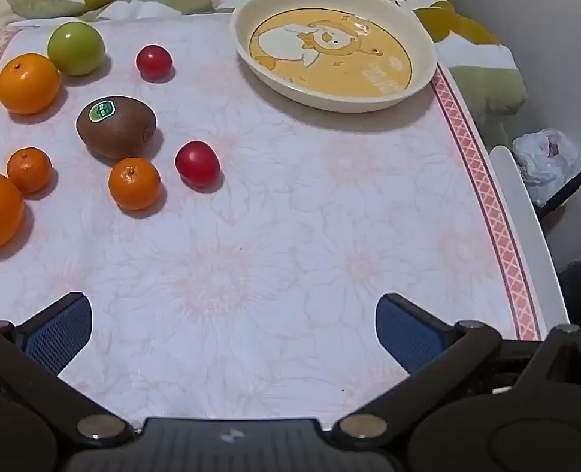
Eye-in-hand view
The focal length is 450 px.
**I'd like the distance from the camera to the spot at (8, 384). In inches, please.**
2.5

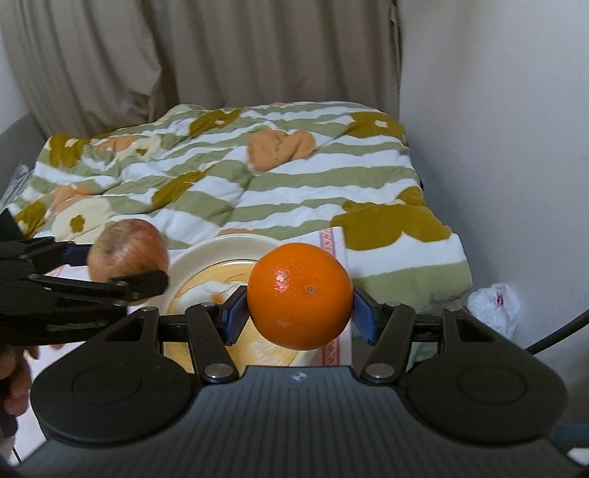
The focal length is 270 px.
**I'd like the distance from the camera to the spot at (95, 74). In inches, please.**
36.8

